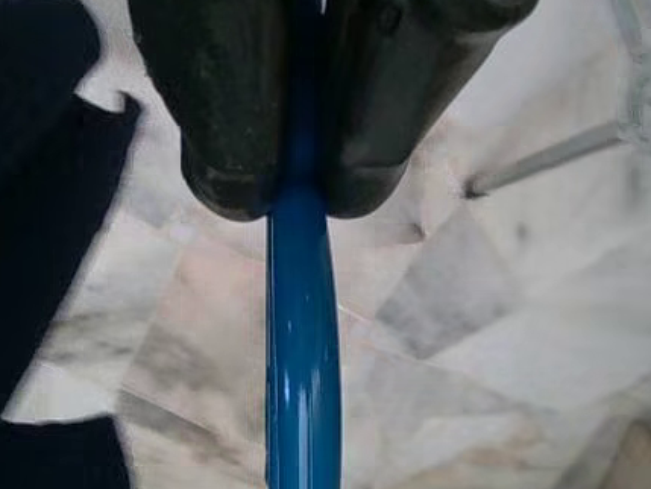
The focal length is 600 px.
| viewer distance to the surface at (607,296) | 38.9 inches. |
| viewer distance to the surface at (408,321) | 38.4 inches. |
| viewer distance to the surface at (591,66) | 31.3 inches. |
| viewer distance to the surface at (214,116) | 2.6 inches. |
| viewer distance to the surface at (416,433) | 44.4 inches. |
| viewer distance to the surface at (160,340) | 36.6 inches. |
